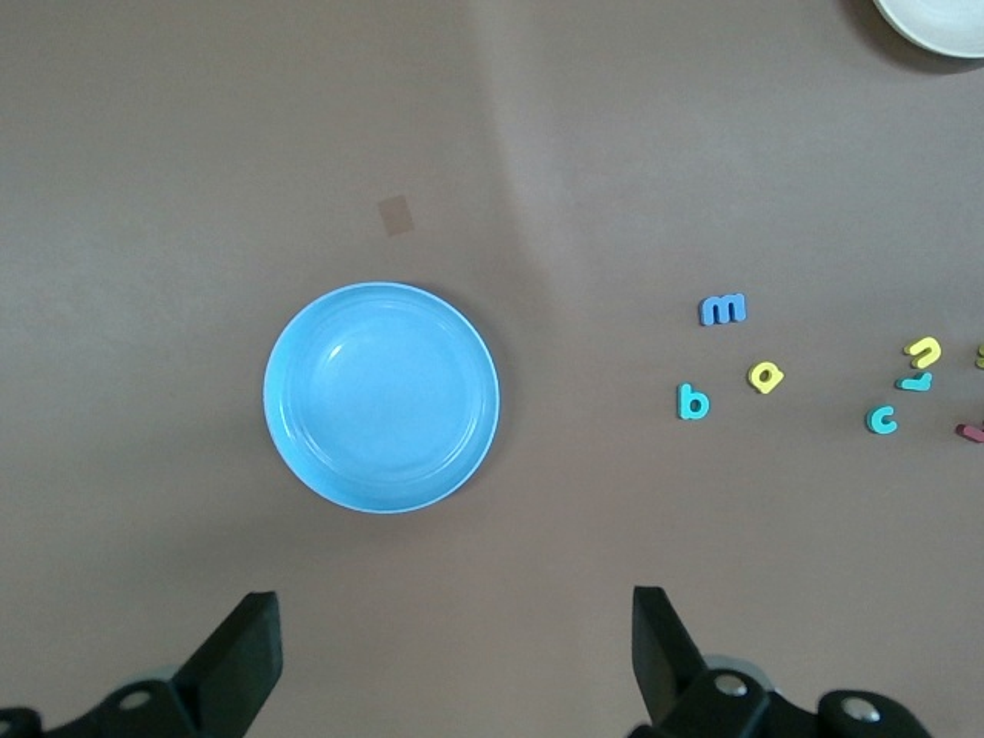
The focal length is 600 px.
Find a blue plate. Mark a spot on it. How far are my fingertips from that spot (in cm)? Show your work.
Where the fingertips would meet: pixel (459, 600), depth ≈ 16.4 cm
Blue plate: pixel (382, 397), depth ≈ 51.9 cm
Forward = object depth - fingertip depth = 51.9 - 16.4 = 35.5 cm
Right of the fingertips ≈ -8.9 cm
Down from the fingertips ≈ -4.3 cm
Straight-line distance = √(forward² + right² + down²) = √(35.5² + (-8.9)² + (-4.3)²) = 36.9 cm
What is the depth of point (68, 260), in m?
0.50
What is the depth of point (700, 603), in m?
0.56
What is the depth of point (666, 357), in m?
0.52
